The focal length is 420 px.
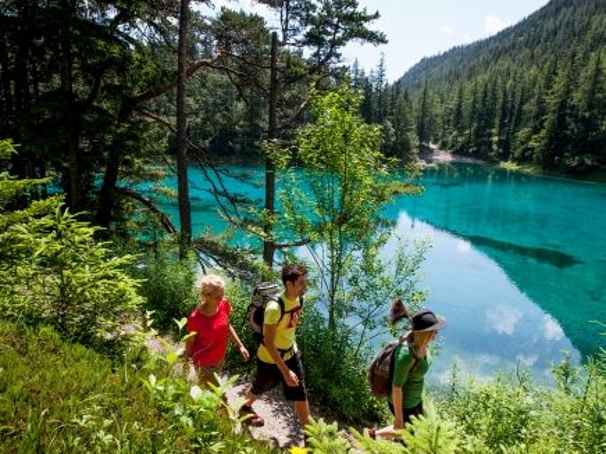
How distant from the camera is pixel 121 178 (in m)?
13.8

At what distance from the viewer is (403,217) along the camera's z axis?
1495 inches

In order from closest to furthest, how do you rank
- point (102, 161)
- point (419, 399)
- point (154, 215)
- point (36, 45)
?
point (419, 399) → point (36, 45) → point (102, 161) → point (154, 215)

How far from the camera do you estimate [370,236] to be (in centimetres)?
757

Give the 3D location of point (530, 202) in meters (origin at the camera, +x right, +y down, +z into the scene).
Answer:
(25.01, -2.72, 47.28)

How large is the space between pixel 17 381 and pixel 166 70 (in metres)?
10.2

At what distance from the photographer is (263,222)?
969cm

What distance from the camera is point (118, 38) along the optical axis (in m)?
9.32

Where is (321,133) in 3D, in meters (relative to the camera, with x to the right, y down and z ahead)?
(0.30, -1.54, 7.03)

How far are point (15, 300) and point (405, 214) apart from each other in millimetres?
37978

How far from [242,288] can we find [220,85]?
848cm

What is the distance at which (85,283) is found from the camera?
3.32 meters

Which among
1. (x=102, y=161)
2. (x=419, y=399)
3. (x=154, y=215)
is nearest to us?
(x=419, y=399)

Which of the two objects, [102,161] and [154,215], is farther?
[154,215]

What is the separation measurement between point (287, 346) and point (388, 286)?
3659 mm

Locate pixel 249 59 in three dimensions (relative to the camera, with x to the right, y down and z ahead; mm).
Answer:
(-1598, -4965, 12472)

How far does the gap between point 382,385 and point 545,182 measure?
69.0 meters

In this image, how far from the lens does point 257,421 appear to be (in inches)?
203

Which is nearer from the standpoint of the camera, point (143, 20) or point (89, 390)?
point (89, 390)

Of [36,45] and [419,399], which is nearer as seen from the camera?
[419,399]

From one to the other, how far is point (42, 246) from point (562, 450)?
19.8ft

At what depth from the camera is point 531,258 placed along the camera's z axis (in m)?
25.7

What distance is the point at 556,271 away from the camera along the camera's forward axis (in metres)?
23.5
